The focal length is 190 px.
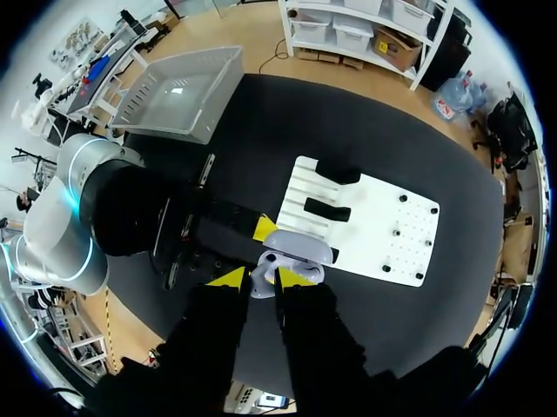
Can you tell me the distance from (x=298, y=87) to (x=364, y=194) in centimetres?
25.6

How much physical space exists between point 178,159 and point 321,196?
0.294 m

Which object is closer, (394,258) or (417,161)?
(394,258)

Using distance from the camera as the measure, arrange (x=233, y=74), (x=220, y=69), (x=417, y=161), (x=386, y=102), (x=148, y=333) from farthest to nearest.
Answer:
(x=386, y=102) > (x=148, y=333) > (x=220, y=69) > (x=233, y=74) > (x=417, y=161)

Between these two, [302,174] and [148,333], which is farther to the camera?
[148,333]

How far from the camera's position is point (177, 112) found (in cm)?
38.5

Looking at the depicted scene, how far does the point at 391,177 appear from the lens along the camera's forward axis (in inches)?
10.61

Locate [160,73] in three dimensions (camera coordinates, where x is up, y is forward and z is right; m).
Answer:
(0.403, 0.393, -0.334)

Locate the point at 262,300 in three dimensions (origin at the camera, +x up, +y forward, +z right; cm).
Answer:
(-16.3, 27.8, -0.9)

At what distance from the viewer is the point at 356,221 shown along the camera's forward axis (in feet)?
0.864

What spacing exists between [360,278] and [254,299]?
0.179 meters

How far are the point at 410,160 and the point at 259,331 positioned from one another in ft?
1.374

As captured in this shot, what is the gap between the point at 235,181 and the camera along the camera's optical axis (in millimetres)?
319

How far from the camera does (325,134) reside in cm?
30.4

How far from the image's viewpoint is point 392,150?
0.901 feet

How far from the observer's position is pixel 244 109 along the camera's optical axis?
343mm

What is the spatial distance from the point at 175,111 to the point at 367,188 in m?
0.466

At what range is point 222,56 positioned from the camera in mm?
322

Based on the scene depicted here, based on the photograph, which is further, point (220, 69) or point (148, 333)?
point (148, 333)

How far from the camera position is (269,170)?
1.022ft

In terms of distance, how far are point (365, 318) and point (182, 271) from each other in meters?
0.344

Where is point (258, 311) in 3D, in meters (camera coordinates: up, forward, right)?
(-0.186, 0.275, -0.017)

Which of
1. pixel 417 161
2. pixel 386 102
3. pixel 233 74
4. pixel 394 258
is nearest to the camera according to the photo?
pixel 394 258
